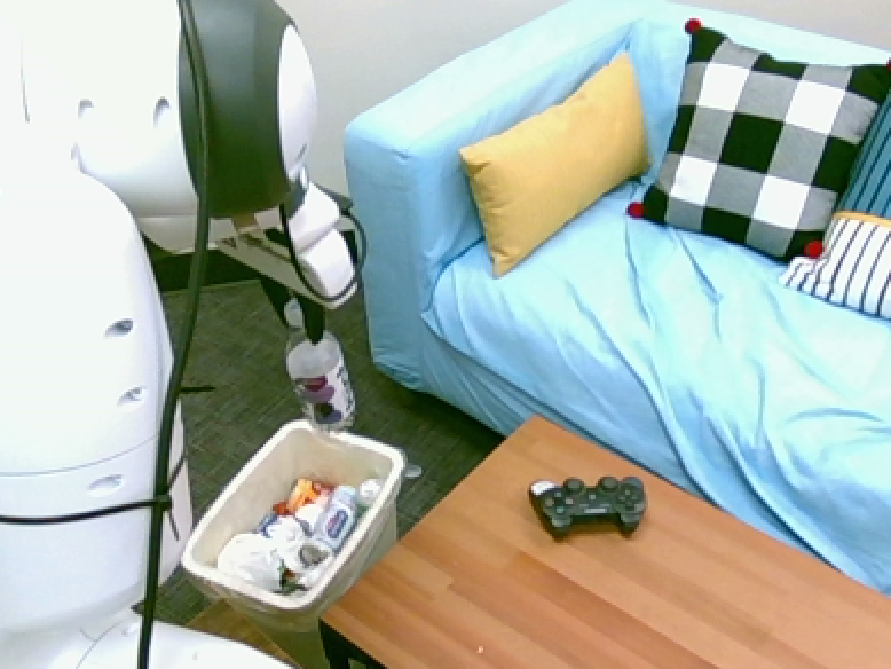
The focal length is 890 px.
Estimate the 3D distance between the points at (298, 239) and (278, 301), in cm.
17.4
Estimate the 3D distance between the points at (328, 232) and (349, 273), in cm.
5.2
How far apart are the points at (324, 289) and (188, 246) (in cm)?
16.1
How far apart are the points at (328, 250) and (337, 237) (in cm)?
1.9
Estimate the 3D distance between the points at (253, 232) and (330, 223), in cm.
11.2
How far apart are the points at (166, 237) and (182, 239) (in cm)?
1.4
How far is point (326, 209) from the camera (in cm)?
88.4
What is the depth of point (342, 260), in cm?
90.7
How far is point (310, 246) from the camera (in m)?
0.88
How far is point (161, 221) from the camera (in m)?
0.75
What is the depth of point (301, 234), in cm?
86.6
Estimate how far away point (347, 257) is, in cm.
91.0
